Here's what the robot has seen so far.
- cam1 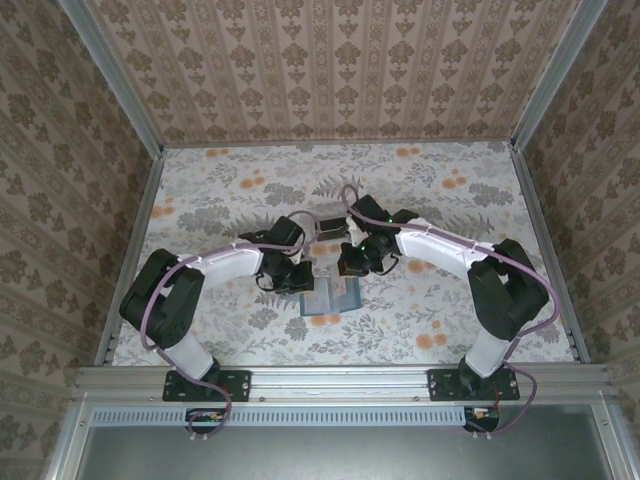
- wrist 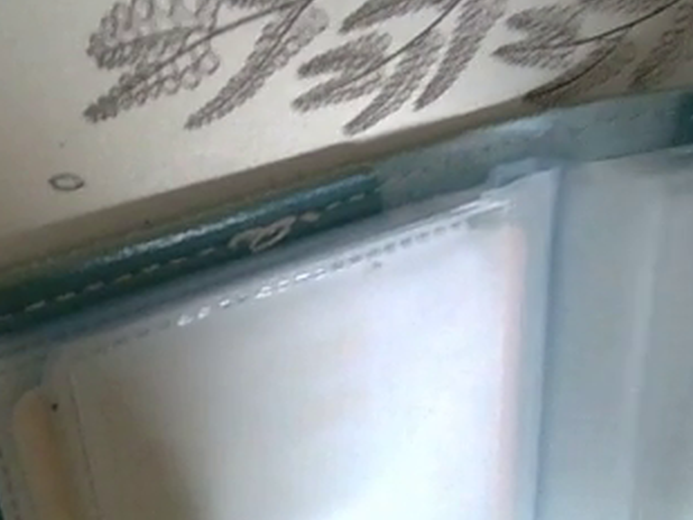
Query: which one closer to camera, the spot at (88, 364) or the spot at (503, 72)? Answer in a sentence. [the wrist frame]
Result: The spot at (88, 364) is the nearer one.
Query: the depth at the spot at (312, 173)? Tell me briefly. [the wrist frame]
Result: Somewhere near 9.6 centimetres.
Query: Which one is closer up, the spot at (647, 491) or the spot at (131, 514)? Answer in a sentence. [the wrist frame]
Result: The closer one is the spot at (131, 514).
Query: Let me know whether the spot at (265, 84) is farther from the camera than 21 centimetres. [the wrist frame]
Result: no
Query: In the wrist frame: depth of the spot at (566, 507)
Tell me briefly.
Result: Roughly 13.1 centimetres from the viewpoint.
